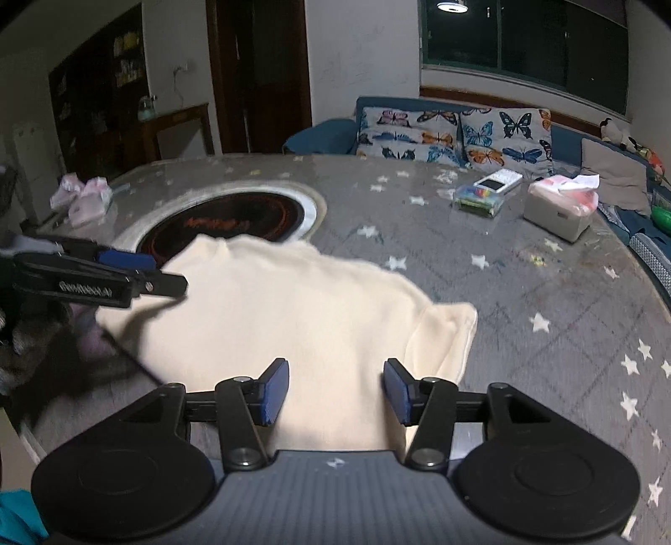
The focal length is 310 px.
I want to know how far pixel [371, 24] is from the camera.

~148.0 centimetres.

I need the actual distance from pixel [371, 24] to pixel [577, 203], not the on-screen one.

~202.3 centimetres.

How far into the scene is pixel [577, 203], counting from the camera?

~29.1 centimetres.

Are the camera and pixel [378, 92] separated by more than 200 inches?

No.

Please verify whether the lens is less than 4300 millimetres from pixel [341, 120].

Yes.

